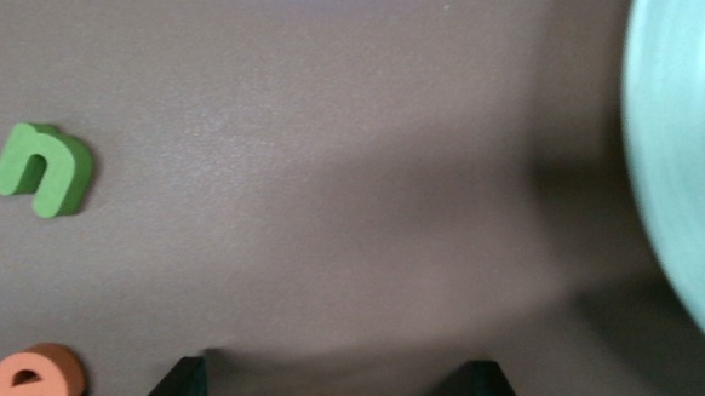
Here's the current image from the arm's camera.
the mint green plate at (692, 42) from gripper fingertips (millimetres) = 144
